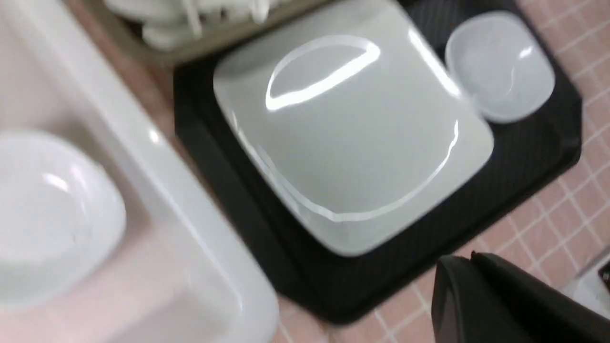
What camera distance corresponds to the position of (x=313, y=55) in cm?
40.5

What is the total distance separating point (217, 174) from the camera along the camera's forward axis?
36.2 cm

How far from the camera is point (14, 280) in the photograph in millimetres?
303

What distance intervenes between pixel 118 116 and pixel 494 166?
1.236 ft

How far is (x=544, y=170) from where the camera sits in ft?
1.55

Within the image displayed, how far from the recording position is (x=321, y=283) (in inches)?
14.89

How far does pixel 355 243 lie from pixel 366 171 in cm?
6.7

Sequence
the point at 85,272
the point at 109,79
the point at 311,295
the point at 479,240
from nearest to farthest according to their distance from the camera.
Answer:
the point at 109,79 < the point at 85,272 < the point at 311,295 < the point at 479,240

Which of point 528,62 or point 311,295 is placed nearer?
point 311,295

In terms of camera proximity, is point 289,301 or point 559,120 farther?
point 559,120

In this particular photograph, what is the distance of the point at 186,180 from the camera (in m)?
0.22

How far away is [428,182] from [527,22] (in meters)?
0.24

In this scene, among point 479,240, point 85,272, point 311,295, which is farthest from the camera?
point 479,240

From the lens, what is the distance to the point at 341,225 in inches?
15.34

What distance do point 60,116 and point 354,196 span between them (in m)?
0.25

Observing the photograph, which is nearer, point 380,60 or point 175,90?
point 175,90

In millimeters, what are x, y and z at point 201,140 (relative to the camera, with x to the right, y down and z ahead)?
(-89, -30, 362)

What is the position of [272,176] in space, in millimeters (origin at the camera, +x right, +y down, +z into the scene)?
(-30, 0, 375)

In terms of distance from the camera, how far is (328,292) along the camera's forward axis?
0.38 m

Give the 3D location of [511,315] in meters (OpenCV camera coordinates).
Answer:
(0.041, 0.028, 0.087)

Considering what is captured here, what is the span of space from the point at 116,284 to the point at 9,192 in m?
0.10

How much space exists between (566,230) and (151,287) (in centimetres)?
43.2

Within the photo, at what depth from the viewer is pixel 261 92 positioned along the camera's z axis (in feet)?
1.26
